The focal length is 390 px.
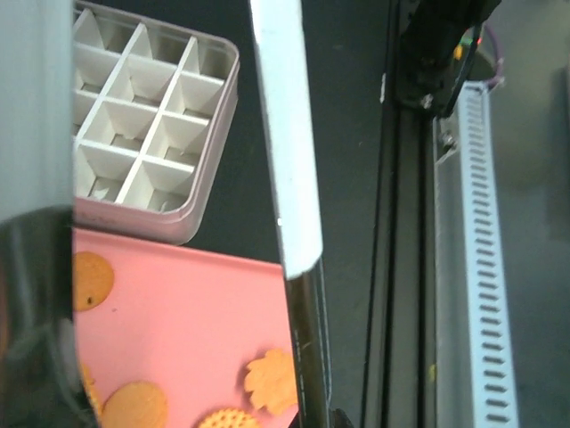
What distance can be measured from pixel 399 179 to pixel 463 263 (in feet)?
0.331

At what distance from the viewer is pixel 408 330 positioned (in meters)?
0.311

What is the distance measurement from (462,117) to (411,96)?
67 millimetres

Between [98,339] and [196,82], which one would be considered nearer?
[98,339]

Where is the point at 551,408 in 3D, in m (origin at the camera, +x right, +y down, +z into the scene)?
(0.219, 0.160, 0.294)

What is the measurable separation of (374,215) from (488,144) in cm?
17.5

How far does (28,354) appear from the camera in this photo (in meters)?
0.074

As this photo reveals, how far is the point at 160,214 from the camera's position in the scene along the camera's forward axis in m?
0.272

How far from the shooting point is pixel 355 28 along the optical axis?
1.555ft

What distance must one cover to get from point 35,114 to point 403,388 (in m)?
0.302

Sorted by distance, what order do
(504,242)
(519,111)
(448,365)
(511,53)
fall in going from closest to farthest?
1. (448,365)
2. (504,242)
3. (519,111)
4. (511,53)

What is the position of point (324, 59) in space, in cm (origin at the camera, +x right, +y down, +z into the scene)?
(4.6, -17.7, 44.1)

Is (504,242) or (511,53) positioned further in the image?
(511,53)

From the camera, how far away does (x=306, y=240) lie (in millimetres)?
62

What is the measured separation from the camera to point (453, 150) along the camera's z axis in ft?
1.320

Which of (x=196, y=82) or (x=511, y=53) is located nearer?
(x=196, y=82)

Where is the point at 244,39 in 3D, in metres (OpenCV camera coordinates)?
(-0.044, -0.192, 0.435)

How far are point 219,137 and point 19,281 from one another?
28.2 centimetres

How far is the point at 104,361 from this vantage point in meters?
0.273

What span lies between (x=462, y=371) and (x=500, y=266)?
0.109m

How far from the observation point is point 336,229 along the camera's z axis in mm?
345

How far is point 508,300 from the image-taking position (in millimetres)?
332

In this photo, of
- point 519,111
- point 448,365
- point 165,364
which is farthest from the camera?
point 519,111
